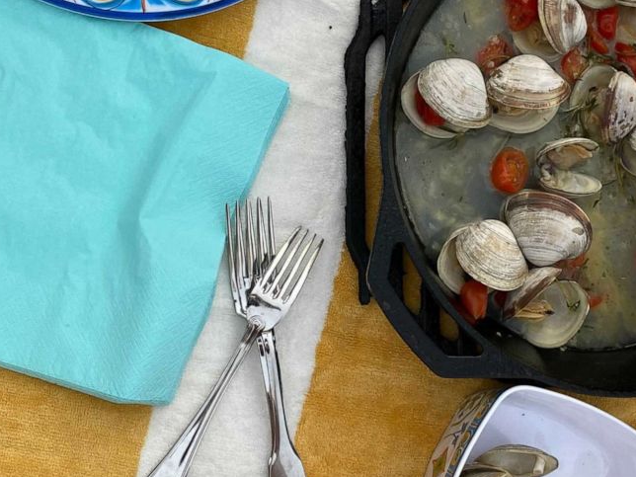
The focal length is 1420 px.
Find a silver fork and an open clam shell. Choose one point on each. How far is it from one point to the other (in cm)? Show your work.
Silver fork: at (283, 447), depth ≈ 81.8 cm
Open clam shell: at (547, 226), depth ≈ 80.2 cm
Gap across the image ≈ 19.9 cm
Depth gap = 81.8 − 80.2 = 1.6 cm
Distance = √(gap across the image² + depth gap²) = √(19.9² + 1.6²) = 20.0 cm
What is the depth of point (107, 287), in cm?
80.5
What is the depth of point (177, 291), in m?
0.805
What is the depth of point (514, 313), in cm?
81.1
